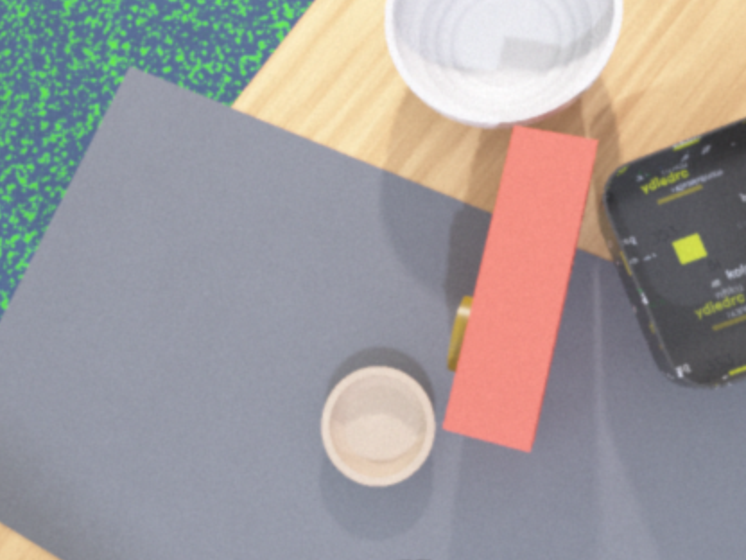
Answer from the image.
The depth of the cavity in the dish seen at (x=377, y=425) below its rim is 8 millimeters.
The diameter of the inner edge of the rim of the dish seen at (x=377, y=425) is 51 millimeters.
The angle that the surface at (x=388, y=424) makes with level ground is 0°.
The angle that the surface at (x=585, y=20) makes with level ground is 38°.
